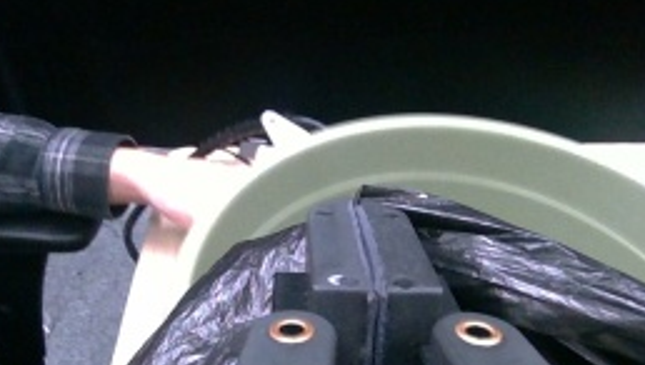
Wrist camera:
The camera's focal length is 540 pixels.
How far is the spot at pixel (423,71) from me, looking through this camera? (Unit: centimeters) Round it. 130 cm.
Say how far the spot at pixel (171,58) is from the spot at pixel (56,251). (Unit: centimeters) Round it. Estimated: 88 cm.
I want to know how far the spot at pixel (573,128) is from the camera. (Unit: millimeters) Looks like 1437 mm.
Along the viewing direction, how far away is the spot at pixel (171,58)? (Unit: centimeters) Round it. 124 cm from the camera.
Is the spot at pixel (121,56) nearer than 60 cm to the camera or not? No
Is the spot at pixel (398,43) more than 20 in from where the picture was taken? Yes
